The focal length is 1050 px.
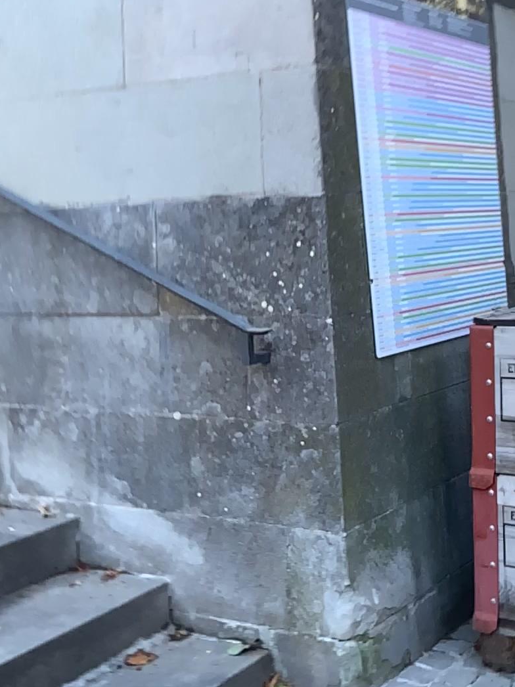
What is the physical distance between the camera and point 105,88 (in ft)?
9.68

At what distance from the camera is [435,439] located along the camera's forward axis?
290 cm

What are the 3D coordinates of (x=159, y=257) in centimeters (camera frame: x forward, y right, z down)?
(289, -27, -24)

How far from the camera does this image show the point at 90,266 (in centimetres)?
302

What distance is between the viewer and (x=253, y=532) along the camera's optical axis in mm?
2792

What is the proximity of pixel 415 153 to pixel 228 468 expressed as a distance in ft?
3.40

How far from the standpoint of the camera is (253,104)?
269cm

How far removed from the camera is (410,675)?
2.78 meters

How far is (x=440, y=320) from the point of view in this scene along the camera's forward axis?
3.01 m

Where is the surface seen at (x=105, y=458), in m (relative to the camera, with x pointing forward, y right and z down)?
(3.04, -0.43, 0.33)

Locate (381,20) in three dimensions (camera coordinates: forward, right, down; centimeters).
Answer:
(287, 34, -89)

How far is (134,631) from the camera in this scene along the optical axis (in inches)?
110

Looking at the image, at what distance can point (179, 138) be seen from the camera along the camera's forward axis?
282 cm
